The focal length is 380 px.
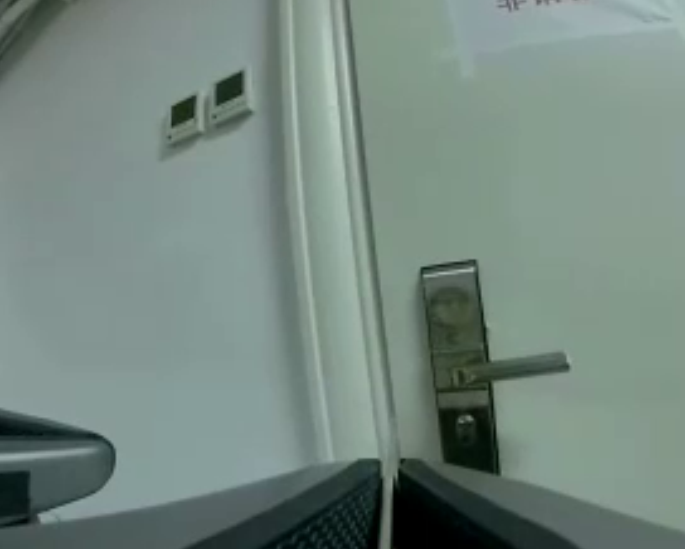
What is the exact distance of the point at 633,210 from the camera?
1.135 ft

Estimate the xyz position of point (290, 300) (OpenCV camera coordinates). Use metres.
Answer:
(-0.073, 0.037, 0.535)

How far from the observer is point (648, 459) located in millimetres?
319

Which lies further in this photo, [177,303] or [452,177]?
[177,303]

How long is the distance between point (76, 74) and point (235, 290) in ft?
2.861

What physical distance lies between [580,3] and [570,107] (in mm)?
156

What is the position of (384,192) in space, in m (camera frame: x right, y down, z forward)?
(0.052, -0.105, 0.479)

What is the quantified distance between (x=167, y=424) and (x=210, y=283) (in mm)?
281

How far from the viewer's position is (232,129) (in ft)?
1.986

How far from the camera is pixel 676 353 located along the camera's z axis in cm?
31.6

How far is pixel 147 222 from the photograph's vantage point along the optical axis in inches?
27.09

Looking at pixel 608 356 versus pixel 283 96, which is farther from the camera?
pixel 283 96

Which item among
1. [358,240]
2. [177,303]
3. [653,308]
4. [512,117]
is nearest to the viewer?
[653,308]

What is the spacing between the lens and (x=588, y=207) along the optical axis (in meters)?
0.369

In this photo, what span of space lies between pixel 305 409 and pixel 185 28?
76.1 centimetres

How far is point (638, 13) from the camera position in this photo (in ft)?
1.115

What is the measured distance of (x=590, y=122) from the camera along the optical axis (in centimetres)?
36.9

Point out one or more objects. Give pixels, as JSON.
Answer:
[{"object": "thin metal key", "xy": [384, 535]}]
